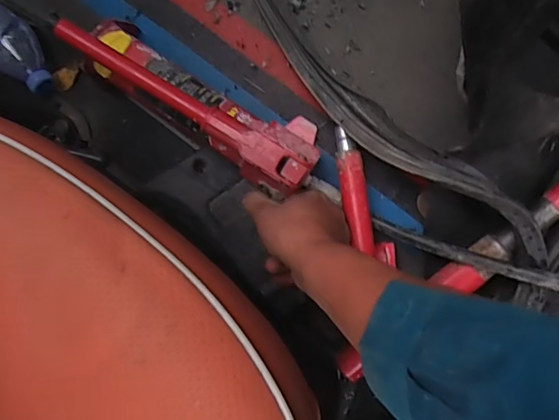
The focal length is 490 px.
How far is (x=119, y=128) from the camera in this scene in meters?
0.623

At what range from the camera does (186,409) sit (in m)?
0.243

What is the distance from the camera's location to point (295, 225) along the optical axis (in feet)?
1.498

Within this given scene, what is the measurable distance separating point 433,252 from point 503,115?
0.154 m

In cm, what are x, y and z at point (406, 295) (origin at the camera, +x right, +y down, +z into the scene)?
(8.3, 5.5, 31.5)

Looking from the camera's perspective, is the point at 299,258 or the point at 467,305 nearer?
the point at 467,305

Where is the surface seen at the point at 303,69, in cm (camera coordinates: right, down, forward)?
(2.8, -16.0, 55.4)

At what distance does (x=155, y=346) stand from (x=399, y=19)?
0.508 meters

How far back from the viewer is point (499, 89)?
447 millimetres

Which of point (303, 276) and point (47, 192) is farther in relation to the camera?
point (303, 276)

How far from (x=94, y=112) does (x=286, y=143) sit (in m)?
0.265

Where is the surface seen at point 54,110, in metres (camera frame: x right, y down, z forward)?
(-0.286, -0.126, 0.617)

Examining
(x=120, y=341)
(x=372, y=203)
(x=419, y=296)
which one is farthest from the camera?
(x=372, y=203)

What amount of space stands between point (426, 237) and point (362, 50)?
24.4cm

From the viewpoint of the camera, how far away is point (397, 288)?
325 millimetres

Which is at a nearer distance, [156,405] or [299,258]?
[156,405]

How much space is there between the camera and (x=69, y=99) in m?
0.623

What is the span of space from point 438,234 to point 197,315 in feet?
1.182

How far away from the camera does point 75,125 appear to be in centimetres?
62.0

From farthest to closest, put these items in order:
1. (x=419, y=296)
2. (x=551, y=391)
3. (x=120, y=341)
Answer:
(x=419, y=296)
(x=120, y=341)
(x=551, y=391)

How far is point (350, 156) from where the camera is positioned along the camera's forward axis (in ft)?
1.782

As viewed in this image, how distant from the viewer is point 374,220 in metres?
0.555

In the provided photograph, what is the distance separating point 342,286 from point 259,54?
352 millimetres
